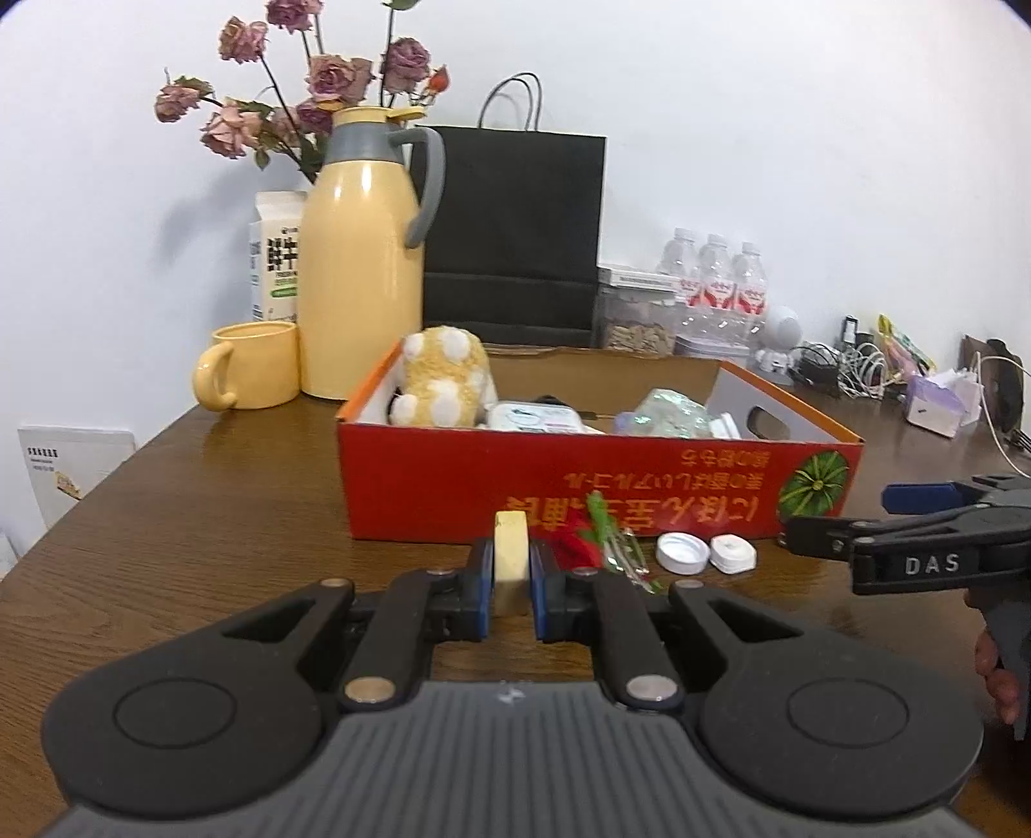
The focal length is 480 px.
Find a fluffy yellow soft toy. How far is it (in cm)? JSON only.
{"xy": [445, 382], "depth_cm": 31.6}
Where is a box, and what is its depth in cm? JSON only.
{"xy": [417, 484], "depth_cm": 24.4}
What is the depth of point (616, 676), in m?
0.062
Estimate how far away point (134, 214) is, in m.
0.582
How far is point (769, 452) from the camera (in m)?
0.251
